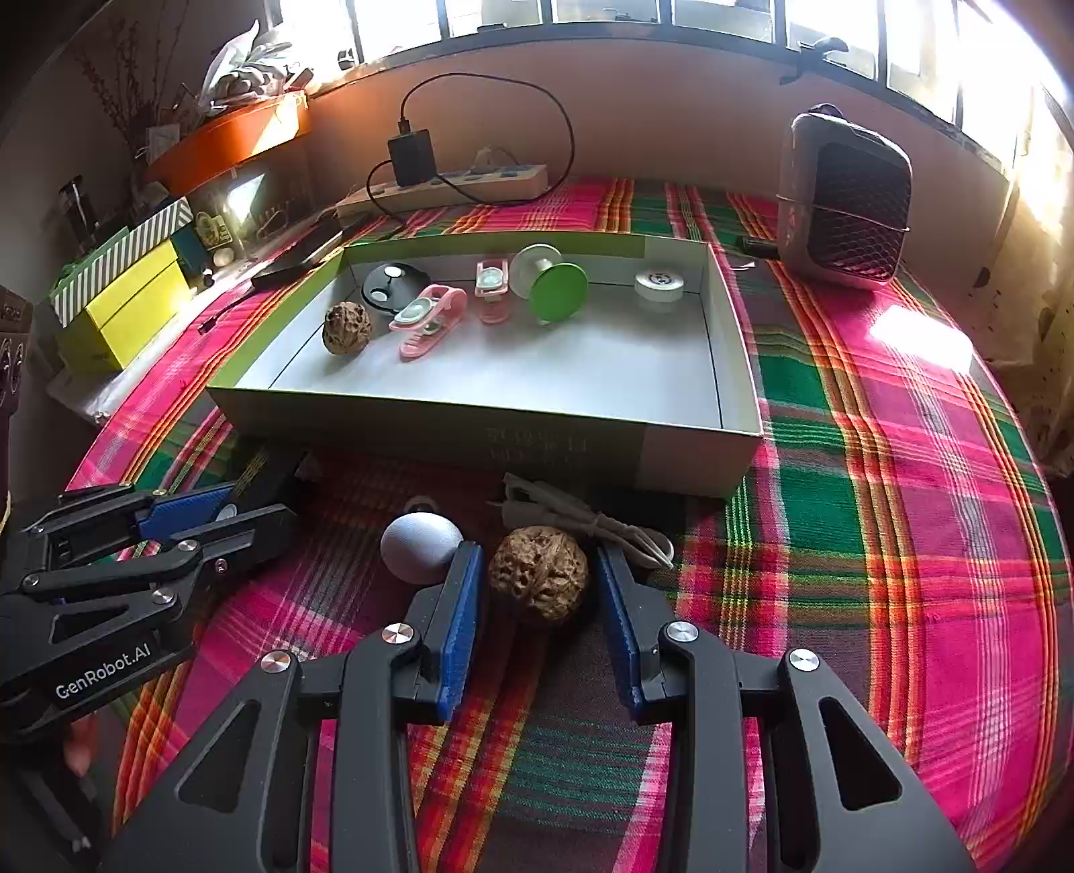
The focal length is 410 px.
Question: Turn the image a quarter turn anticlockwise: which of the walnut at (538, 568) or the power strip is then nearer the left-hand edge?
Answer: the power strip

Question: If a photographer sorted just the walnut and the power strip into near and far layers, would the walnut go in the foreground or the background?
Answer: the foreground

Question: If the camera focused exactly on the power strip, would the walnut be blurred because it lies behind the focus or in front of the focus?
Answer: in front of the focus

